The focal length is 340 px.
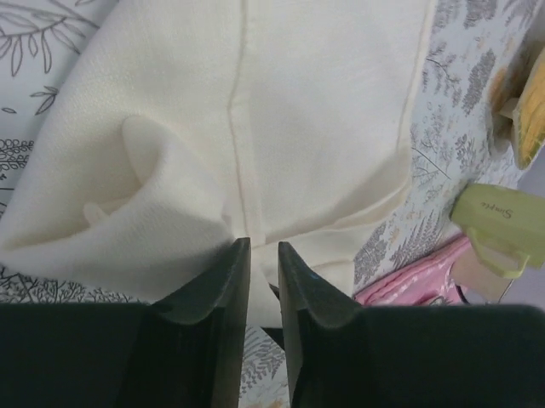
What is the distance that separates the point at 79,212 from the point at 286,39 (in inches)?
4.36

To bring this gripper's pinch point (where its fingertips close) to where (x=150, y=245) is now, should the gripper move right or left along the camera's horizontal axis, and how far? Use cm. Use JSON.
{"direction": "left", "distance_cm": 3.9}

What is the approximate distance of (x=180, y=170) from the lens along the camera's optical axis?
116 mm

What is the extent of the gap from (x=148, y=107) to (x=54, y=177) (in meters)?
0.038

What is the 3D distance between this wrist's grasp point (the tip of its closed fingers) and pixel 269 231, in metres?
0.044

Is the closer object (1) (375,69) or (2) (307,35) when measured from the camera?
(2) (307,35)

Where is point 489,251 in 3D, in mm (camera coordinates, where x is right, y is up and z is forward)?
(272, -54, 402)

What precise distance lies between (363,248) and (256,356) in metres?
0.131

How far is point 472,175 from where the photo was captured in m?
0.443

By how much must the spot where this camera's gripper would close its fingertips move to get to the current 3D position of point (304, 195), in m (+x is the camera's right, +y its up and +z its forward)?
(0.025, 0.025, 0.054)

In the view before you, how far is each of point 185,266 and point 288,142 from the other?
84mm

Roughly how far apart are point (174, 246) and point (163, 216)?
0.015 metres

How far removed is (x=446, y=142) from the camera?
13.05 inches

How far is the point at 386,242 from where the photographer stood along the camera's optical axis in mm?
333

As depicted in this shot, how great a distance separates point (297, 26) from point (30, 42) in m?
0.104

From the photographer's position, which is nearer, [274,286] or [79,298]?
[79,298]

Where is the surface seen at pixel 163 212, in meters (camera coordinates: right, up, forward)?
(-0.034, -0.002, 0.113)

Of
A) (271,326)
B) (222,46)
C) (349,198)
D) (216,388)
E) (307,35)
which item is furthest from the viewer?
(349,198)

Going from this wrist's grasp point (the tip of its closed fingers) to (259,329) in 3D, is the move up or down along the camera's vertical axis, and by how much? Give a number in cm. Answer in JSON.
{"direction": "down", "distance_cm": 6.9}

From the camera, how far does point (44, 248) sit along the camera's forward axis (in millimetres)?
101

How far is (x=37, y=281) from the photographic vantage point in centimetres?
12.0

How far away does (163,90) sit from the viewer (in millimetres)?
118

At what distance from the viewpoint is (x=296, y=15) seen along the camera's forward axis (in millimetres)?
145

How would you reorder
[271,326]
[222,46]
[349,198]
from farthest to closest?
[349,198] > [271,326] > [222,46]

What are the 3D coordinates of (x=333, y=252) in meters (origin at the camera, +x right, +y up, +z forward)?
(0.050, -0.034, 0.245)

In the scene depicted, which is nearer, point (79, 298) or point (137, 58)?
point (137, 58)

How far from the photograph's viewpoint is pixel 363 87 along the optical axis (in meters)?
0.200
